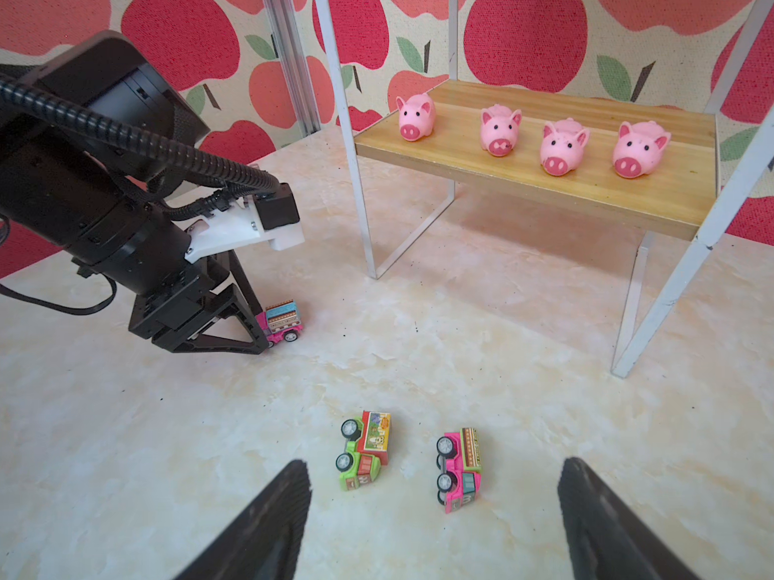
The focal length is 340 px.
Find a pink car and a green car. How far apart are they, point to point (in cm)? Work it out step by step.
Pink car: at (458, 469), depth ≈ 24.2 cm
Green car: at (365, 449), depth ≈ 25.3 cm
Gap across the image ≈ 7.0 cm
Depth gap = 25.3 - 24.2 = 1.1 cm
Total distance = sqrt(gap across the image^2 + depth gap^2) = sqrt(7.0^2 + 1.1^2) = 7.1 cm
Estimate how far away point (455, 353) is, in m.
0.341
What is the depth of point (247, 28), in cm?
64.6
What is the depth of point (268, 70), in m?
0.706
